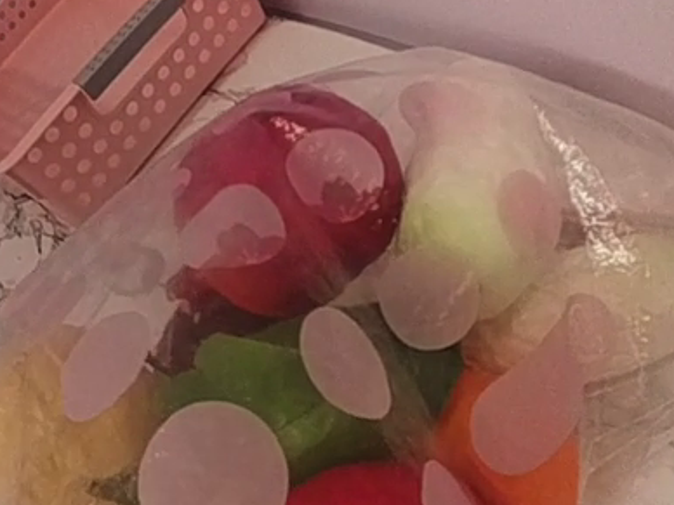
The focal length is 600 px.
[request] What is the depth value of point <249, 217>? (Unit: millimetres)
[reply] approximately 150 mm
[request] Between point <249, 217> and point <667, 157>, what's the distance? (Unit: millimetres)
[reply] approximately 222 mm
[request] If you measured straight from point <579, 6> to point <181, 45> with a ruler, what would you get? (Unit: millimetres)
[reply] approximately 222 mm
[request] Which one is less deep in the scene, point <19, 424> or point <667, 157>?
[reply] point <19, 424>
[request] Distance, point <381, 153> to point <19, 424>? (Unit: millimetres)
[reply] approximately 131 mm
